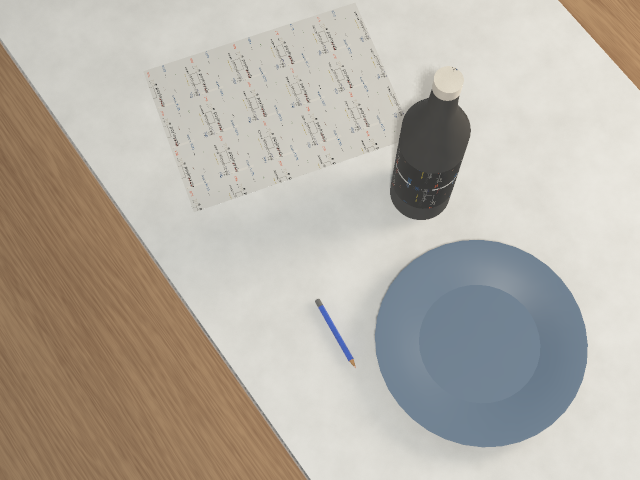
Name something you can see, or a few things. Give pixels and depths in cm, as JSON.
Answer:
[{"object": "bottle", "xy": [431, 149], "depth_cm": 116.4}]

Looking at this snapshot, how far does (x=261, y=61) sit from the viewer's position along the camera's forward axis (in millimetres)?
1422

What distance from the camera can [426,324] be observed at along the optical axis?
4.273 ft

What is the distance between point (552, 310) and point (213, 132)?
1.571 ft

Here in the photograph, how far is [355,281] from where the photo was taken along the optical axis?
1324 millimetres

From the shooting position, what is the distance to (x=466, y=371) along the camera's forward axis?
1.28 metres

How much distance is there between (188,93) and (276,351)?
36.2 cm

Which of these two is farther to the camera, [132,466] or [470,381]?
[132,466]

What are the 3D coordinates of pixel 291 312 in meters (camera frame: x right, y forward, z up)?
(-0.034, 1.310, -0.088)

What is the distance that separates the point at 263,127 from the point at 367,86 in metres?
0.15

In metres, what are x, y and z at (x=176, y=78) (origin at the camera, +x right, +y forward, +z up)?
(-0.187, 1.413, 0.210)

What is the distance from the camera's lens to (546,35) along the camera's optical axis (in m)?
1.44

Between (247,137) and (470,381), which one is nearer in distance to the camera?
(470,381)

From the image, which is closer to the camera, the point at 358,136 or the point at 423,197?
the point at 423,197

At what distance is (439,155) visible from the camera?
1169 mm

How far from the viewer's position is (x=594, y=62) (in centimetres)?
142.5

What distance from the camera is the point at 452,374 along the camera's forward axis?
50.49 inches

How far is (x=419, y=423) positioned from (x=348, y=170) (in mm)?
333
